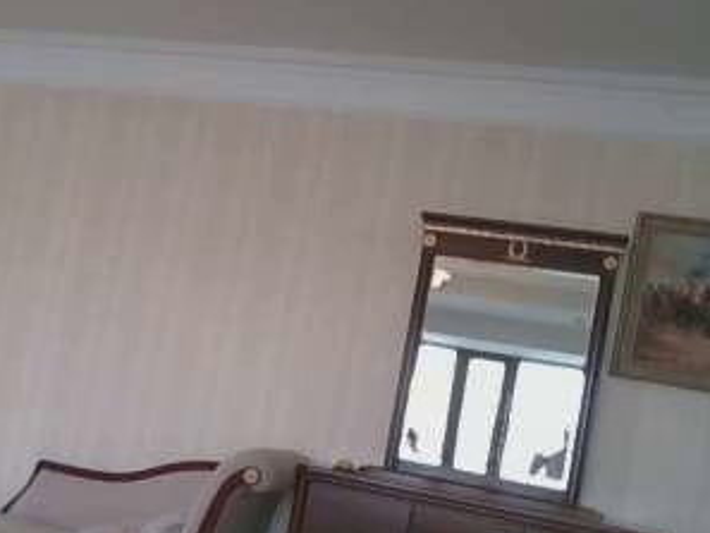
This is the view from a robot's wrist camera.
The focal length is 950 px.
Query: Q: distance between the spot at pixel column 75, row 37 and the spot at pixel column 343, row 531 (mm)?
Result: I'd say 2489 mm.
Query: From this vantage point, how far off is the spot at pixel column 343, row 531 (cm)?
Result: It's about 316.2 cm away.
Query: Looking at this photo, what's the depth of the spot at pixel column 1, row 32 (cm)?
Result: That's 423.5 cm.
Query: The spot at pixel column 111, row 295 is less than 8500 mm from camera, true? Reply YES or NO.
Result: YES.
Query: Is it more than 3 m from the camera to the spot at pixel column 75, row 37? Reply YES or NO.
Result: YES.
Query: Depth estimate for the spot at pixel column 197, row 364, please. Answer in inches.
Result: Roughly 151.1 in.
